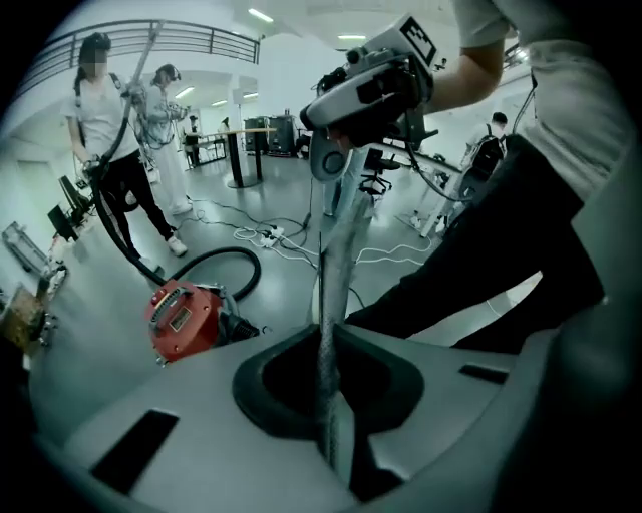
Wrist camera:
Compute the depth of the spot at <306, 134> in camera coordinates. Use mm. Somewhere near 3335 millimeters.
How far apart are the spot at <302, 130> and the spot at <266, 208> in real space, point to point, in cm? I'd say 325 centimeters.
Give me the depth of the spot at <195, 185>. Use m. Roughly 1.97 meters from the viewpoint.
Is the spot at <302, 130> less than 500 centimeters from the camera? yes
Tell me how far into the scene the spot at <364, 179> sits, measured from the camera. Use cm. I'd estimate 256 centimeters.
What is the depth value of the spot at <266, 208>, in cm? The camera is 153 centimeters from the spot at <266, 208>.
